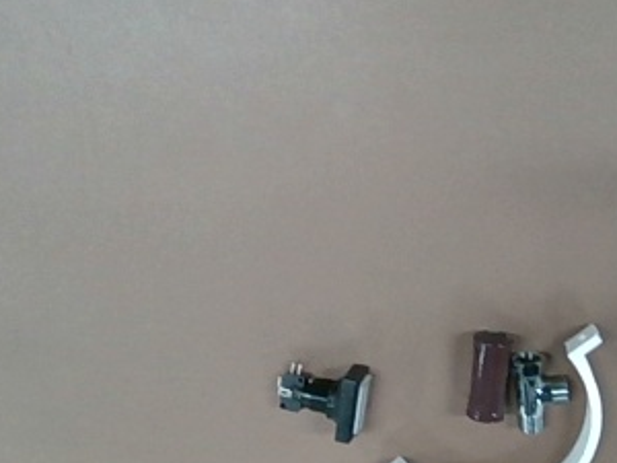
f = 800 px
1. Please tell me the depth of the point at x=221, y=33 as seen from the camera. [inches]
Maybe 21.5in.
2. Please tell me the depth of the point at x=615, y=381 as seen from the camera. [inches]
Maybe 21.7in.
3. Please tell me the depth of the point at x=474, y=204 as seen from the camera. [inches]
Maybe 21.4in.
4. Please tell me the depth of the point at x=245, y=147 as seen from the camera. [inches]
Maybe 22.0in.
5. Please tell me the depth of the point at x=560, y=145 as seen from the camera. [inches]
Maybe 20.8in.
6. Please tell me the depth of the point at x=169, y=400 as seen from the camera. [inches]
Maybe 23.8in.
